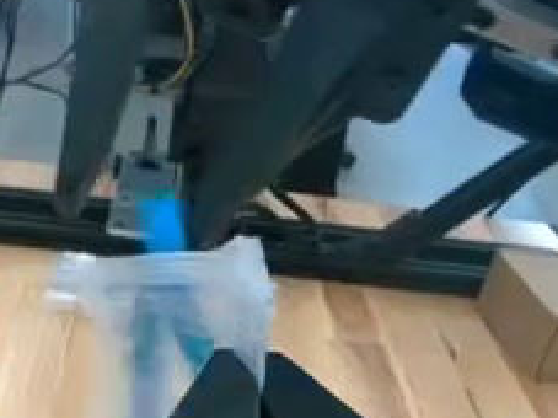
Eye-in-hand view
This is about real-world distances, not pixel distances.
spatial distance point 320,252 to point 335,256 - 13 millimeters
spatial distance point 306,116 to point 406,266 - 537 millimeters
spatial distance point 554,281 to point 394,185 - 2388 millimeters
point 335,256/point 306,116 closer to camera - point 306,116
point 554,281 observed depth - 620 millimeters
camera-to-point 394,185 distance - 2995 millimeters
depth at point 345,296 - 645 millimeters
